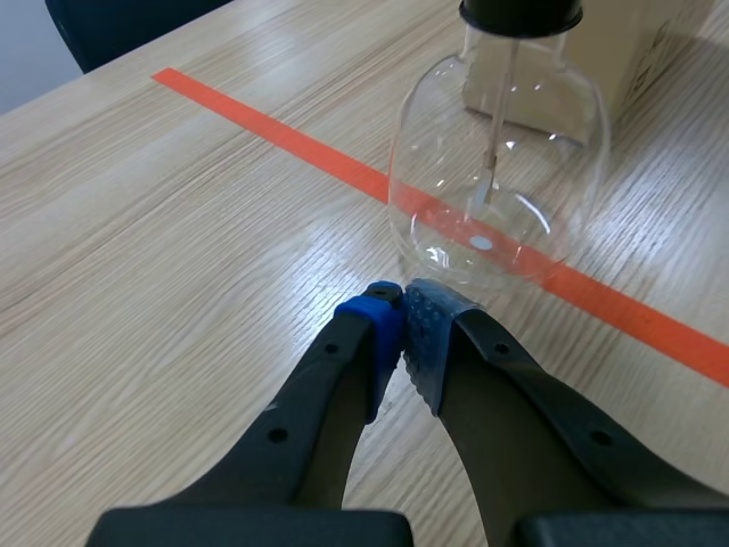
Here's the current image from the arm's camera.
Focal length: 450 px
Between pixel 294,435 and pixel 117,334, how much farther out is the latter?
0.153m.
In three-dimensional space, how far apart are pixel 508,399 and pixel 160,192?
0.273m.
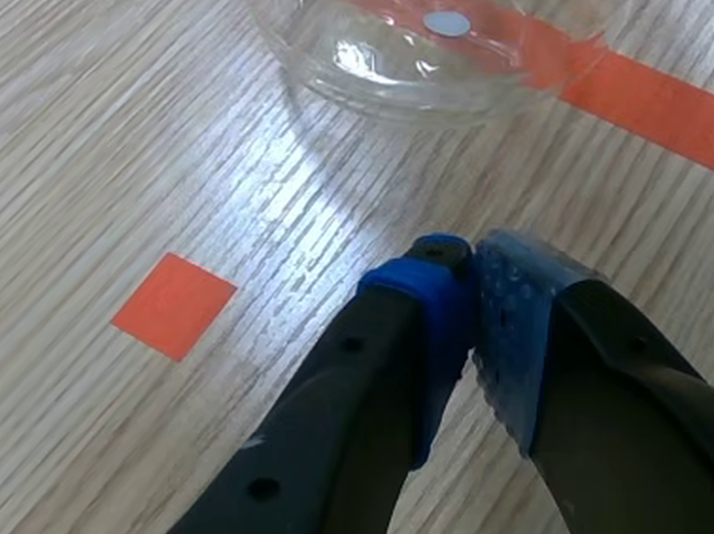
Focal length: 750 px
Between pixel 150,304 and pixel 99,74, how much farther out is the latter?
0.033m.
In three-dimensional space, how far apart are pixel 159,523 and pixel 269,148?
0.086m.
